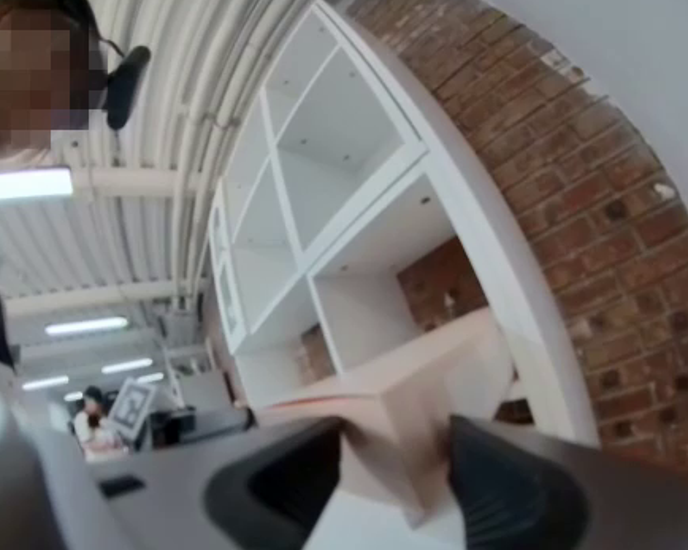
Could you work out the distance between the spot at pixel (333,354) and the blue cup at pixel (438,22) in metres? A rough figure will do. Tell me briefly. This photo doesn't show any blue cup.
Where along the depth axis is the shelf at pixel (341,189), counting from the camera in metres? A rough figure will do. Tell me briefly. That's 0.59 m.
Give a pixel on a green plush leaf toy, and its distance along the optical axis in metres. I can't spot any green plush leaf toy.
